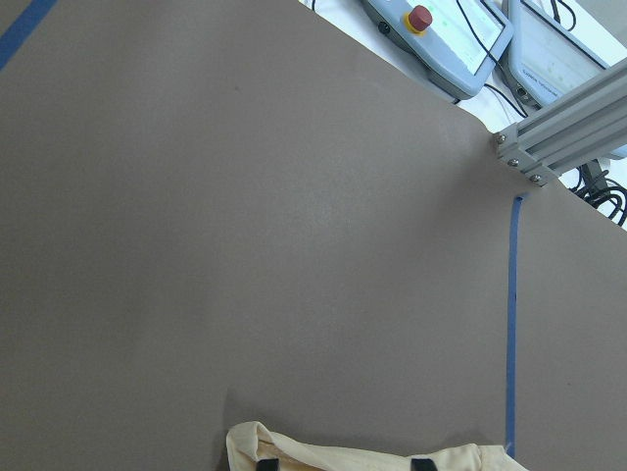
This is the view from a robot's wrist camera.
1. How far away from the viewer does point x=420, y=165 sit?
Around 386mm.
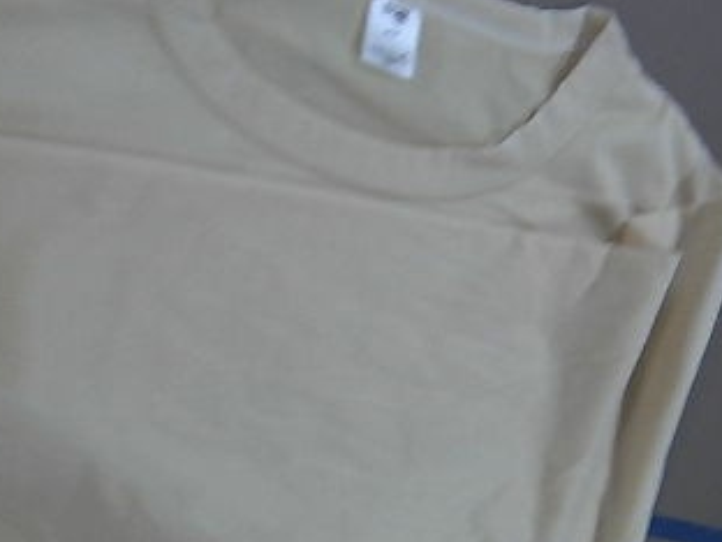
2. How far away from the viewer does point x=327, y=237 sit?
Around 379mm.
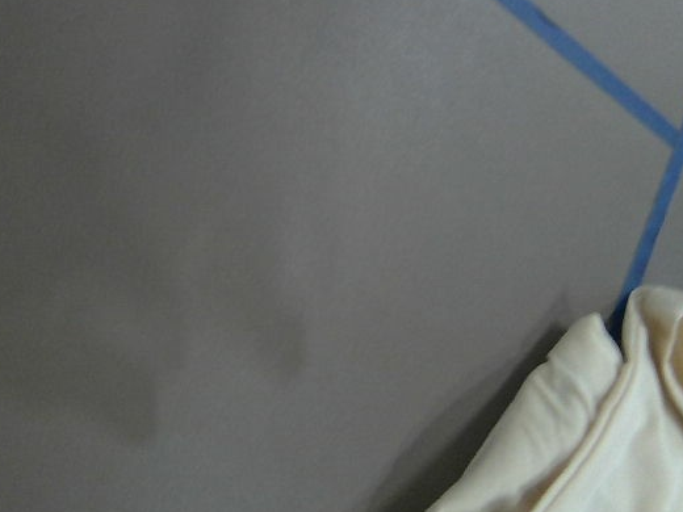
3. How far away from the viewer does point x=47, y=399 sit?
Around 177mm.
